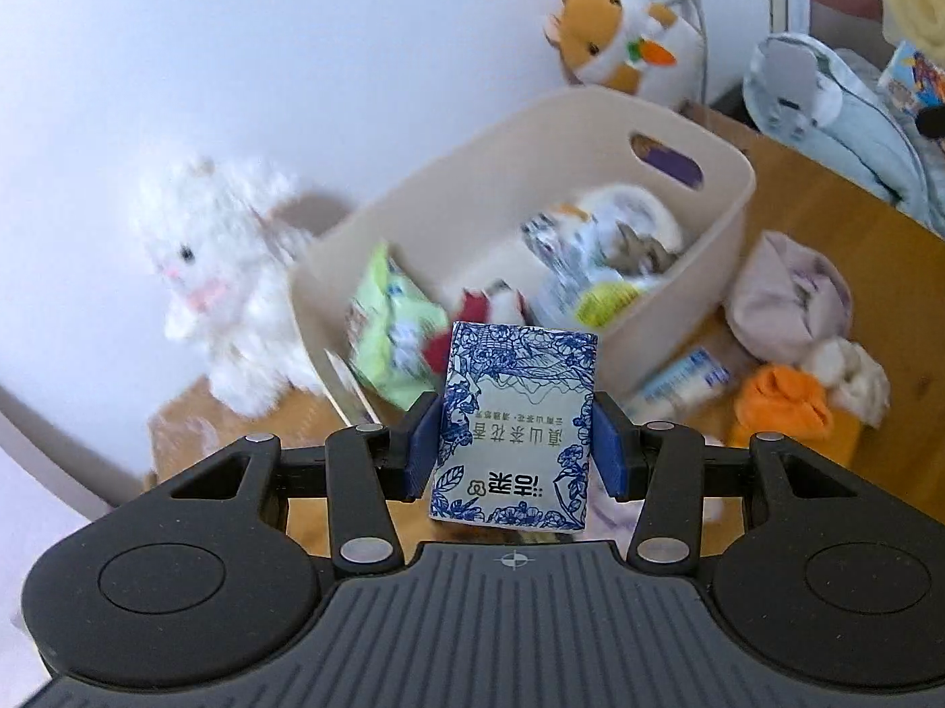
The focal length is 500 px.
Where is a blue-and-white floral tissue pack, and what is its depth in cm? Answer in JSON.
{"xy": [515, 426], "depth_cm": 12.9}
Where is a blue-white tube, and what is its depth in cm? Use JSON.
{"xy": [685, 379], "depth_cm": 33.0}
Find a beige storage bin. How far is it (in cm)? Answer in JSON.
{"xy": [712, 160], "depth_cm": 34.0}
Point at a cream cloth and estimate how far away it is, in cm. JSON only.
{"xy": [850, 372], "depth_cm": 27.8}
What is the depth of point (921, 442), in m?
0.263
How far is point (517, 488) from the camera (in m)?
0.123
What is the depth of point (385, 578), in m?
0.056
